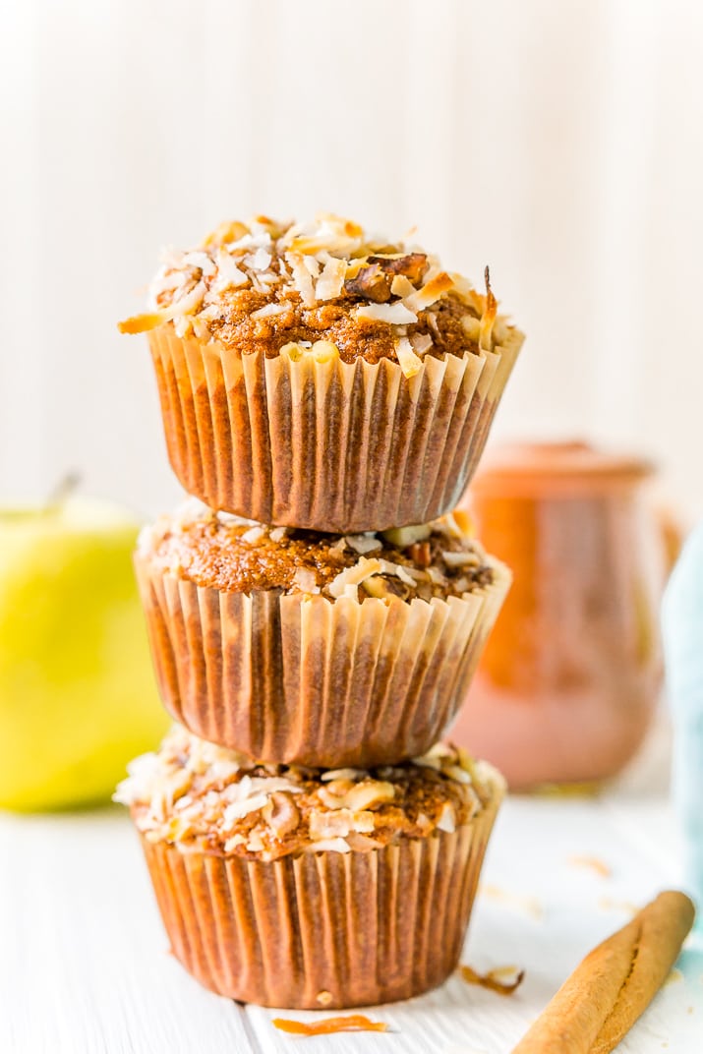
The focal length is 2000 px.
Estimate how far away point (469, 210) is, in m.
0.621
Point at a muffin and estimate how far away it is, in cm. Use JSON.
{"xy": [322, 374], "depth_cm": 35.3}
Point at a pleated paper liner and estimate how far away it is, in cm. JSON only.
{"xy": [316, 669], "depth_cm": 36.5}
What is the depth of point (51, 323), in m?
0.593
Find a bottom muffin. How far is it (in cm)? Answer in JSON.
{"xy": [311, 868], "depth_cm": 37.0}
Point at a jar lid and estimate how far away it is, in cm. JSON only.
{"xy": [557, 469], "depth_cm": 50.0}
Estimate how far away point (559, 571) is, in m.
0.500
